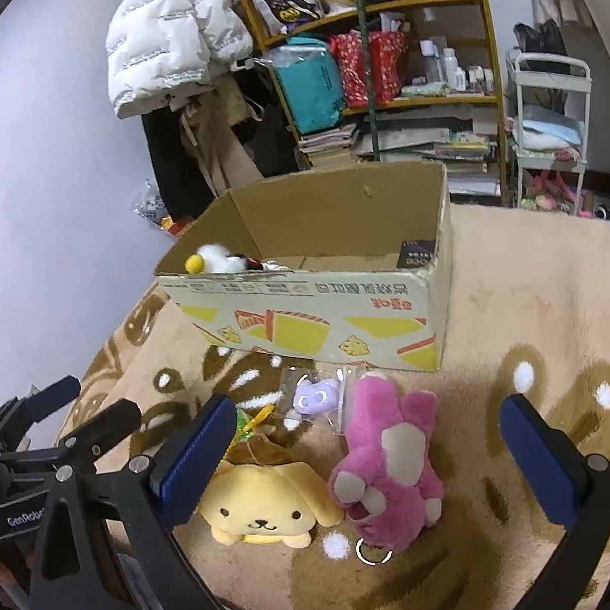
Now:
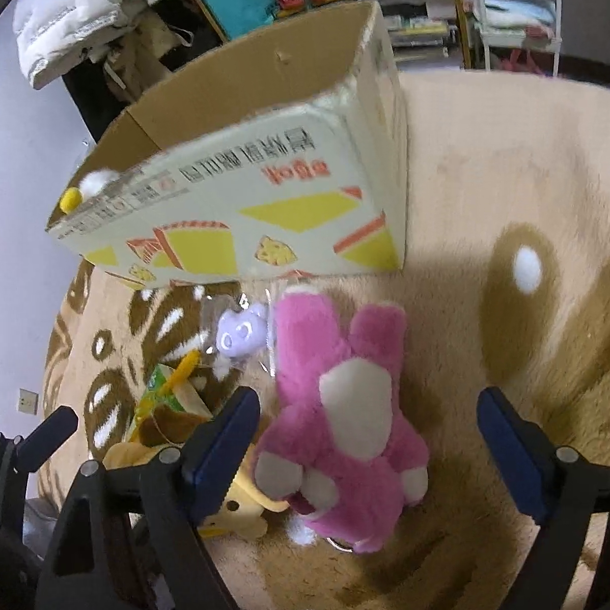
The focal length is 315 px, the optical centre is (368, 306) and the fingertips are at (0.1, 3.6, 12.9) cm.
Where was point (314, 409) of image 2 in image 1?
[377, 450]
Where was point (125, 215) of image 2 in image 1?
[248, 294]
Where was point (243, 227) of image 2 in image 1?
[340, 327]
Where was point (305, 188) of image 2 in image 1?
[393, 313]
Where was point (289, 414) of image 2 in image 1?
[360, 451]
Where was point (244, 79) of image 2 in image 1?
[333, 200]
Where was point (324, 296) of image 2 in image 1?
[389, 381]
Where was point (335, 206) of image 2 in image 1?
[407, 327]
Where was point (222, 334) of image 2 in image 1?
[300, 396]
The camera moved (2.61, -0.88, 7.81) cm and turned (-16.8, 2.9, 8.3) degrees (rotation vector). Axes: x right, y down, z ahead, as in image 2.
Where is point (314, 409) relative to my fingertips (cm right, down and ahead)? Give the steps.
Same point in image 1: (377, 450)
Lens distortion: too large to triangulate
Depth by eye ≈ 11.7 cm
Right of the camera ≈ -2.1 cm
Down from the camera ≈ 4.0 cm
Offset = (right, down, depth) - fingertips = (-2.1, 4.0, 11.7) - (0.1, 3.6, 12.9) = (-2.2, 0.4, -1.2) cm
Is that point where the fingertips would close? maybe
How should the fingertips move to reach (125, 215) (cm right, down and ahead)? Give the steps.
Same point in image 1: (248, 294)
Lens distortion: too large to triangulate
Depth by eye ≈ 12.3 cm
Right of the camera ≈ -12.8 cm
Down from the camera ≈ -4.7 cm
Offset = (right, down, depth) - fingertips = (-12.8, -4.7, 12.3) - (0.1, 3.6, 12.9) = (-12.9, -8.3, -0.6) cm
Is that point where the fingertips would close? no
